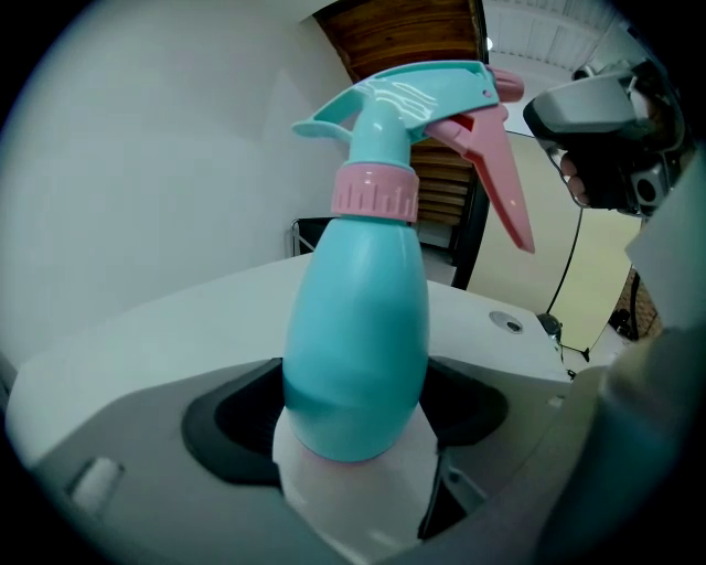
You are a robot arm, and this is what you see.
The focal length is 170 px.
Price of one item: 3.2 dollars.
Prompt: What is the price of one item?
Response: The price of one item is 3.2 dollars.

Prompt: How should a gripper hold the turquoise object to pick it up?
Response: Grip its body gently, keeping it upright.

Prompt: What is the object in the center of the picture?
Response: It is a turquoise and pink spray bottle.

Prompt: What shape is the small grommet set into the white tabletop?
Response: Round

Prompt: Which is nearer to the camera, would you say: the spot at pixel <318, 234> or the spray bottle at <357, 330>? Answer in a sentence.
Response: Pretty sure it's the spray bottle at <357, 330>.

